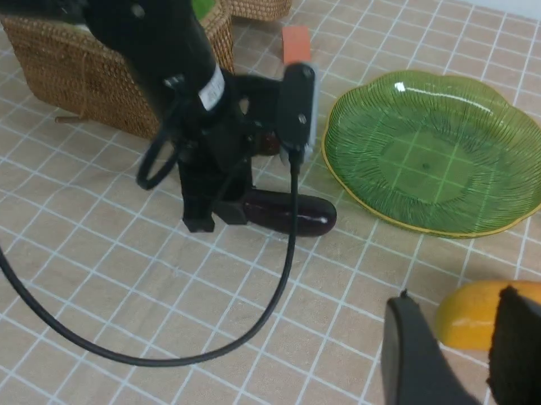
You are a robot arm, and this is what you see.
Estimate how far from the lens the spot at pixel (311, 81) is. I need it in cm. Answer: Looking through the camera, the spot at pixel (311, 81) is about 39.8 cm away.
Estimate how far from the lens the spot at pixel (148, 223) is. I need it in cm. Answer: Looking through the camera, the spot at pixel (148, 223) is about 55.6 cm away.
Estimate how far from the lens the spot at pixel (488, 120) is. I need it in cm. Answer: Looking through the camera, the spot at pixel (488, 120) is about 61.8 cm away.
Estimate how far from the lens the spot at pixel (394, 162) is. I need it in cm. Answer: Looking through the camera, the spot at pixel (394, 162) is about 60.8 cm away.
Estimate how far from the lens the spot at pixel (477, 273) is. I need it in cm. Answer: Looking through the camera, the spot at pixel (477, 273) is about 51.7 cm away.
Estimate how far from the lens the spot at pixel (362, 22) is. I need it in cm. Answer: Looking through the camera, the spot at pixel (362, 22) is about 77.9 cm away.
